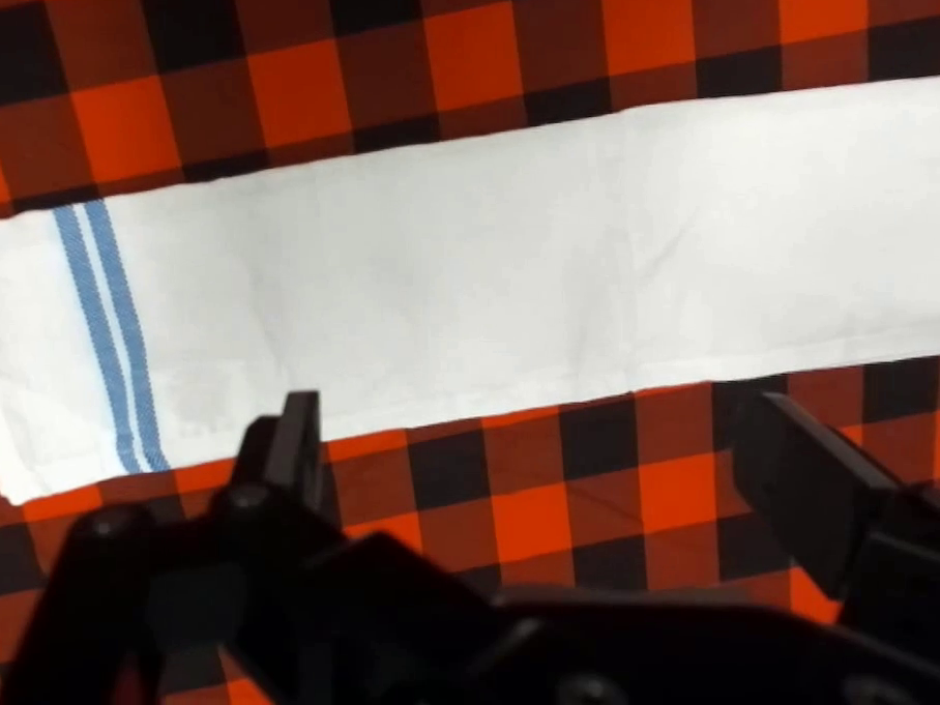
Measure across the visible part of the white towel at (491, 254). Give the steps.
Physical size ≈ 13.5 cm
Opposite edges: (473, 139), (516, 409)
Apparent size = √((516 − 473)² + (409 − 139)²) = 273 px
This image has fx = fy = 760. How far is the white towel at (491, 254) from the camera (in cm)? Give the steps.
Depth = focal length × physical size / apparent size = 760 × 13.5 / 273 = 37.6 cm
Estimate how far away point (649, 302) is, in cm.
37.6
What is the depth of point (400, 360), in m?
0.38
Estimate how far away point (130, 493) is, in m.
0.40
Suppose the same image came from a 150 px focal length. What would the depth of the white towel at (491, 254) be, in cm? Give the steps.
Depth = focal length × physical size / apparent size = 150 × 13.5 / 273 = 7.4 cm
